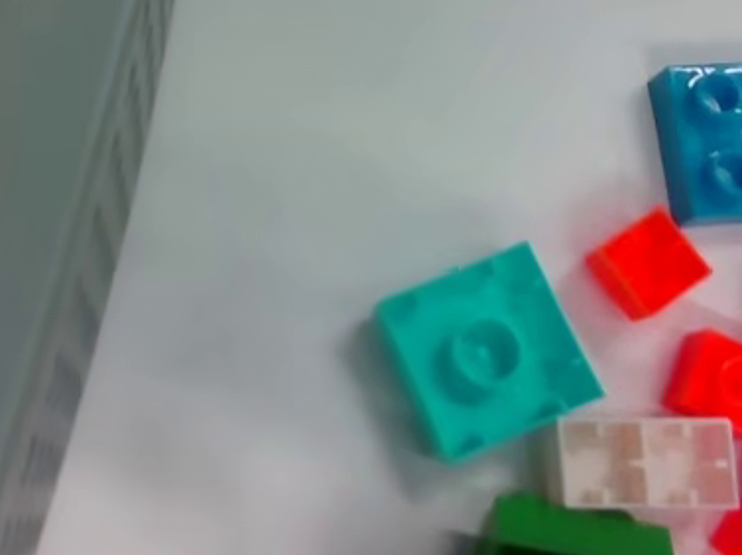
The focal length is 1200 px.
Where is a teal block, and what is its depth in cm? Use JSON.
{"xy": [487, 347], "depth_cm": 22.0}
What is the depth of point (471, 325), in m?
0.221
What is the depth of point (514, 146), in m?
0.243
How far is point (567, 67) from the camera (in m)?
0.249
